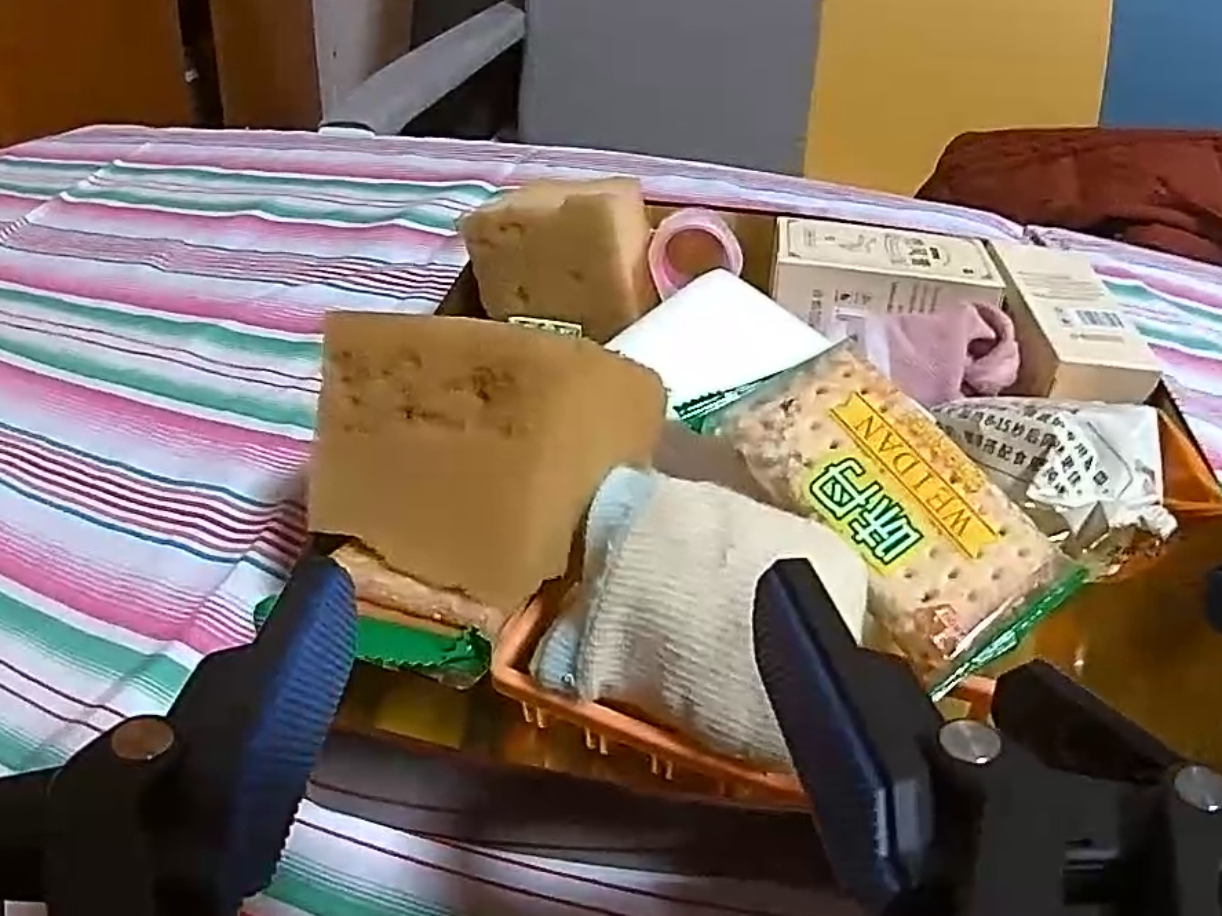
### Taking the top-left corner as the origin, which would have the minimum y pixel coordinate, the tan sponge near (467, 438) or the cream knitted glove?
The tan sponge.

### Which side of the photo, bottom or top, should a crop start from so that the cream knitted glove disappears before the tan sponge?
Bottom.

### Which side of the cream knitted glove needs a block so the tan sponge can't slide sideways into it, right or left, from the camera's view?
Left.

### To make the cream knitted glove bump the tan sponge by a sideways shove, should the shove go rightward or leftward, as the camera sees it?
Leftward.

